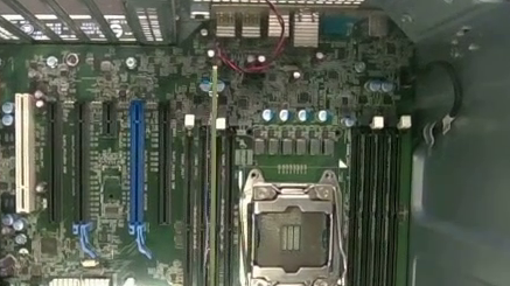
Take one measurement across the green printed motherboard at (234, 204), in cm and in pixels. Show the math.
True size ~ 30.8 cm
Endpoints: (2, 212), (409, 199)
Apparent size = sqrt((409 - 2)**2 + (212 - 199)**2) = 407 px
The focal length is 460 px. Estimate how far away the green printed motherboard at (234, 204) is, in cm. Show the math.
Distance from the camera = focal length * true size / apparent size = 460 * 30.8 / 407 = 34.8 cm
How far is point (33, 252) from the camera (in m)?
0.35
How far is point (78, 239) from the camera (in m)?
0.35
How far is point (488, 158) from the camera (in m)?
0.26
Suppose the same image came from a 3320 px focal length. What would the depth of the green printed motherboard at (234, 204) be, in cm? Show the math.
Distance from the camera = focal length * true size / apparent size = 3320 * 30.8 / 407 = 251.2 cm
